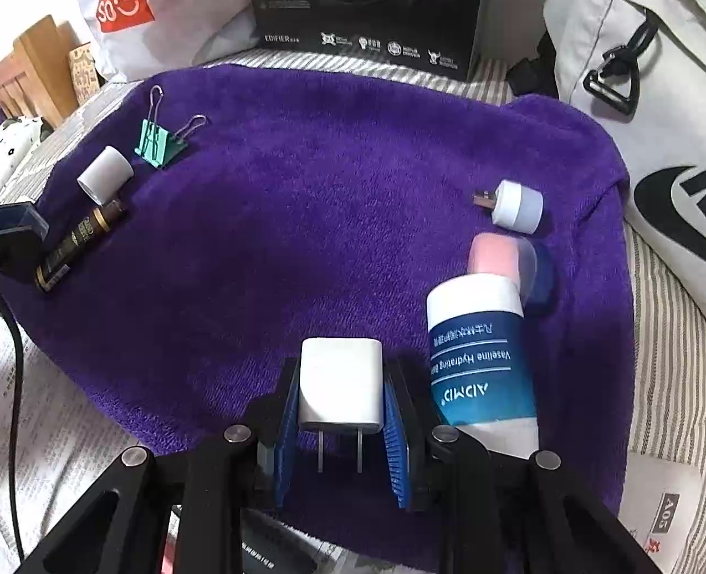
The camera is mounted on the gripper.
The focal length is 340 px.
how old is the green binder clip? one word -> Unknown
Work out how far the blue-and-white tube seen at (x=481, y=348) is from the small white USB adapter seen at (x=517, y=207). -> 0.082 metres.
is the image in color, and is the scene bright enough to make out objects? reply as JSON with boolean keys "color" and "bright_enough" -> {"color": true, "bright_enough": true}
Distance of the purple towel seen at (x=307, y=215) relative to the white charger plug seen at (x=341, y=376)? -> 0.092 metres.
How far is the small white USB adapter seen at (x=517, y=207) from where the picture was taken? -> 0.143 metres.
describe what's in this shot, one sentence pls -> A black gripper with blue finger pads holds a white two-prong charger plug over a purple towel scattered with small items, including a blue-and-white Vaseline tube, a green binder clip and a dark cylindrical tube, with bags and a black box around the edges.
